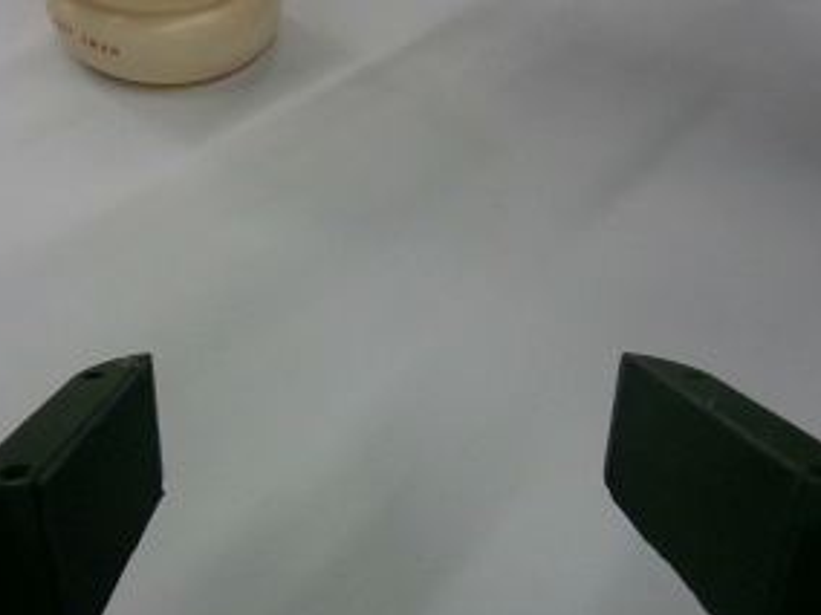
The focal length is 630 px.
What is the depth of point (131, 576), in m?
0.167
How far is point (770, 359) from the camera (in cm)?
21.0
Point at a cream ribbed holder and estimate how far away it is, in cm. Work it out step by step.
Location: (154, 41)
Edges: (65, 41), (270, 41)
Apparent size = 270 - 65 = 205 px
Real size: about 9.5 cm
Distance = focal length * real size / apparent size = 630 * 9.5 / 205 = 29.2 cm
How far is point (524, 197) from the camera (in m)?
0.258
